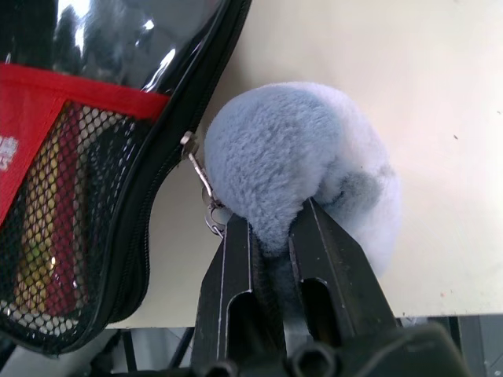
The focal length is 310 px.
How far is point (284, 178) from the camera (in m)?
0.076
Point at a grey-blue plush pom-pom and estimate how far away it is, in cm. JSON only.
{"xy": [302, 169], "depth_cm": 7.7}
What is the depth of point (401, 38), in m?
0.134
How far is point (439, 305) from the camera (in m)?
0.141
